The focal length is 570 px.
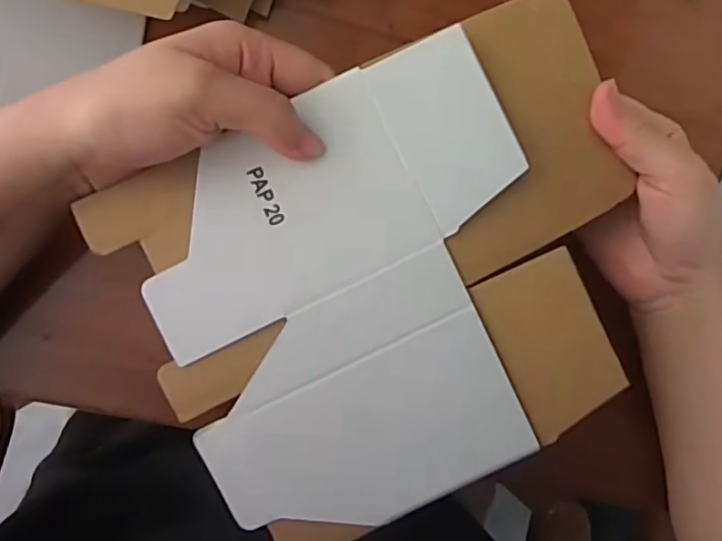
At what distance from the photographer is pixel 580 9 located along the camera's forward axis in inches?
14.05

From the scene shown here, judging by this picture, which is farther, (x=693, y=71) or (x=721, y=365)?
(x=693, y=71)

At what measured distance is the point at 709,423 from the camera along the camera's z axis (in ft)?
1.022

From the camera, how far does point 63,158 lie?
227 millimetres

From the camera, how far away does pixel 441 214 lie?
259mm

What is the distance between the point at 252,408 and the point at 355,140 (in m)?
0.130

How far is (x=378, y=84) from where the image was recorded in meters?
0.255

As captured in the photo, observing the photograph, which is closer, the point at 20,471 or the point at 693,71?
the point at 693,71

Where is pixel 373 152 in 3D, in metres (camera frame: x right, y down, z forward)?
(0.006, -0.054, 0.256)

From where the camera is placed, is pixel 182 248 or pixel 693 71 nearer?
pixel 182 248

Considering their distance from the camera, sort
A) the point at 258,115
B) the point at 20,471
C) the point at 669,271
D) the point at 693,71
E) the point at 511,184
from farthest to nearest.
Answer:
the point at 20,471
the point at 693,71
the point at 669,271
the point at 511,184
the point at 258,115

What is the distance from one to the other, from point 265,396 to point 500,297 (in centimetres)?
11.7

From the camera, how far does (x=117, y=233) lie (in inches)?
10.32

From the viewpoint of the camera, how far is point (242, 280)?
264 mm

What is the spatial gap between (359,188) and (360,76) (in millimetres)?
51

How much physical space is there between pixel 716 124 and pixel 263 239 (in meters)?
0.312

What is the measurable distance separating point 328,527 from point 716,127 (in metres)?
0.345

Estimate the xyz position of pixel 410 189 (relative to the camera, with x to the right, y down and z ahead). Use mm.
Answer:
(23, -37, 257)

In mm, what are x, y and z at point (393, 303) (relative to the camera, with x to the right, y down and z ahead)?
(15, 15, 264)

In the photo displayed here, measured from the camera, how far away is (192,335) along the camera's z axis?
0.265 meters

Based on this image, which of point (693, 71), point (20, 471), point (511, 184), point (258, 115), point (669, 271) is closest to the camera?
point (258, 115)

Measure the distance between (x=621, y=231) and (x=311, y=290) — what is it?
0.176m

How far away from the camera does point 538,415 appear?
27.4 cm
